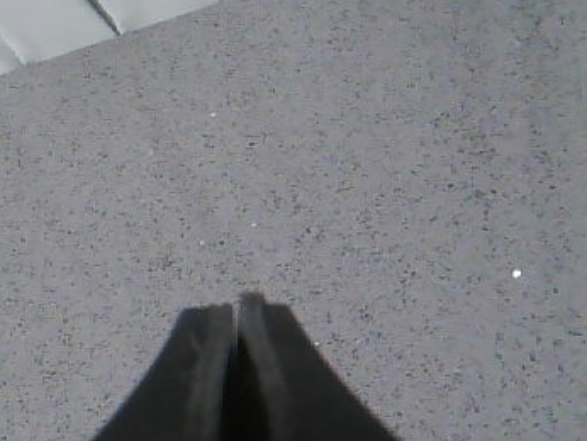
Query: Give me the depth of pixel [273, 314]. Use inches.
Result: About 4.6in.
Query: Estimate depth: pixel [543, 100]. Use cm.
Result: About 50.8cm.
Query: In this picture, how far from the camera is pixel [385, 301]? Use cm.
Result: About 46.5cm.
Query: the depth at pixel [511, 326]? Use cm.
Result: About 43.6cm.
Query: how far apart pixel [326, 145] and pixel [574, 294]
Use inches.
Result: About 7.0in.
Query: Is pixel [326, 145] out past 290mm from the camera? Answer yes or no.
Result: Yes.
